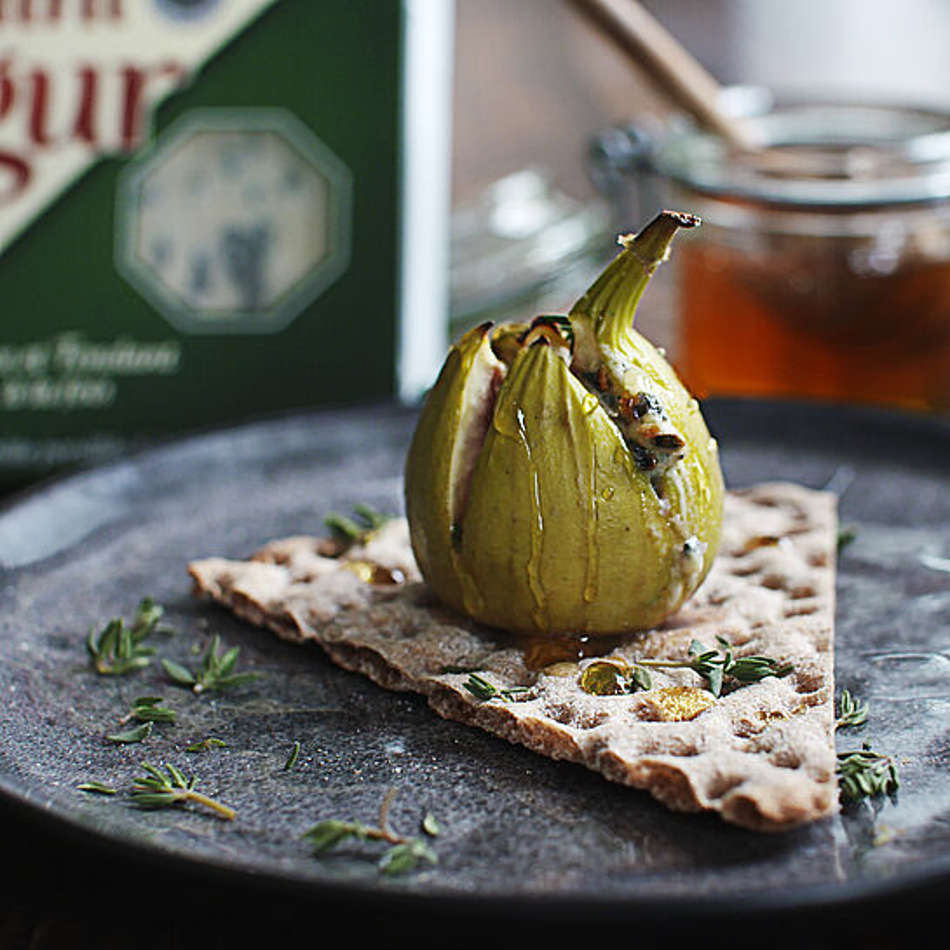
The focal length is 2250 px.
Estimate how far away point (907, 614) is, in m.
0.348
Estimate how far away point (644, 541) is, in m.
0.320
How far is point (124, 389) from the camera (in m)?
0.453
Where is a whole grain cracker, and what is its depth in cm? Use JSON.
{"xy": [555, 713], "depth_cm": 30.5}
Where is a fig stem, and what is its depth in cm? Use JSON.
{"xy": [630, 276], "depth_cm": 31.9}
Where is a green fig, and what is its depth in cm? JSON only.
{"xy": [567, 469], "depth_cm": 31.7}
